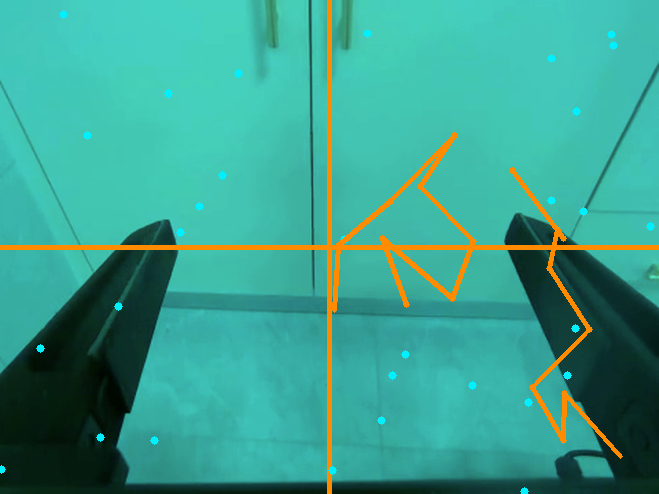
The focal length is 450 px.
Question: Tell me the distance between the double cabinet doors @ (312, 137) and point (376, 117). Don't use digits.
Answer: Nine centimetres

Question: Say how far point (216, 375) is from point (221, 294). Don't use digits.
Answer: Seventeen centimetres

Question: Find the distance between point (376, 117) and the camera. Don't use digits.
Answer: Fifty-nine centimetres

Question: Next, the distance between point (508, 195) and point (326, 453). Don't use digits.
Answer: Fifty-one centimetres

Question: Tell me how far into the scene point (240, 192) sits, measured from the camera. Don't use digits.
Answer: Sixty-eight centimetres

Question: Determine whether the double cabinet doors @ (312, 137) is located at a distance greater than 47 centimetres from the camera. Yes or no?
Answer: Yes

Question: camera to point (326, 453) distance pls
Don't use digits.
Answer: Seventy-five centimetres

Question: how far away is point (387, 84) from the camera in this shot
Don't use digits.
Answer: Fifty-six centimetres

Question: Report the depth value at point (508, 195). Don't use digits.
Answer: Sixty-seven centimetres

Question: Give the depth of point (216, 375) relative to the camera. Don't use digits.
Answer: Eighty-five centimetres

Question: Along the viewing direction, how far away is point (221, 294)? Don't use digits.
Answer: Ninety-two centimetres

